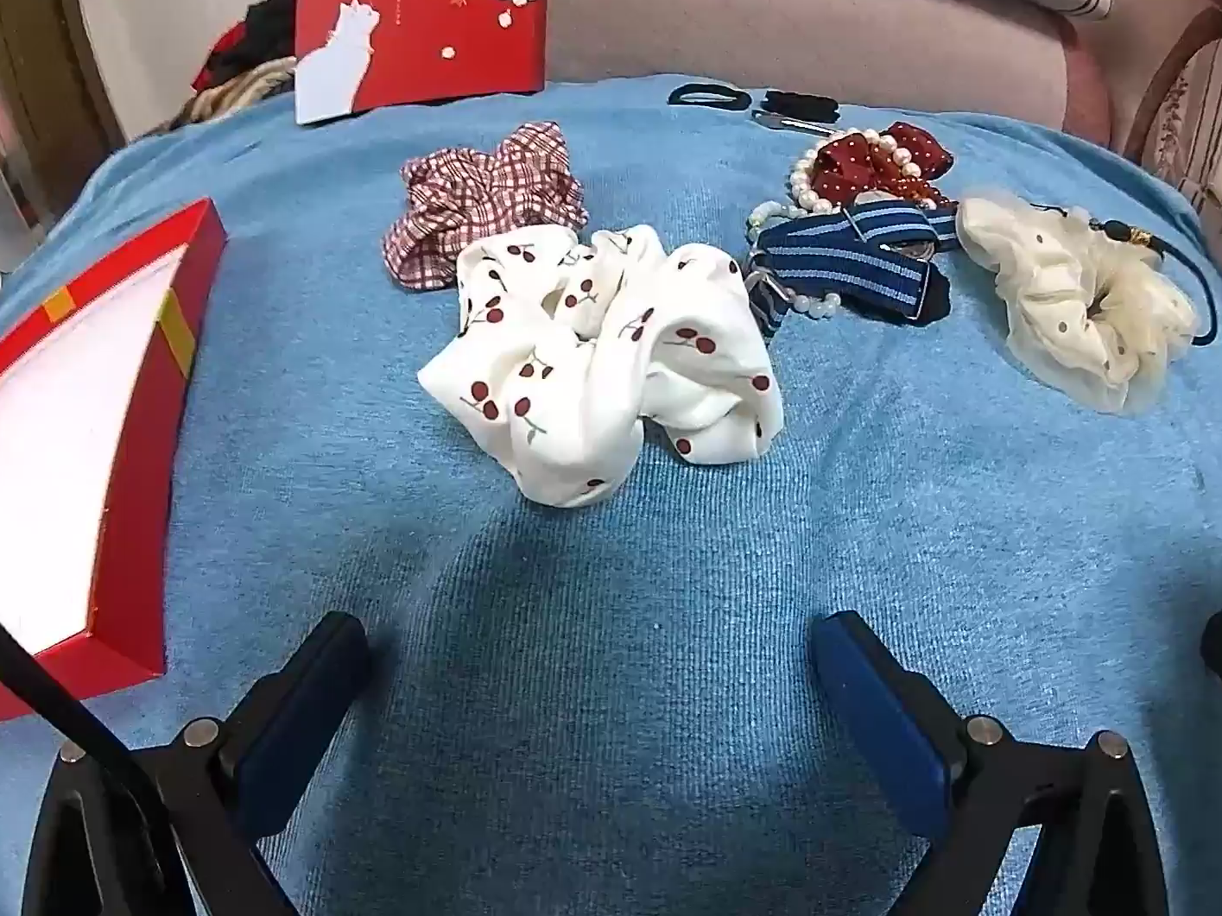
The range from the camera to the cloth at (576,343) is 12.4 cm.
Width-wise, the cloth at (576,343) comes in at 7.6 cm.
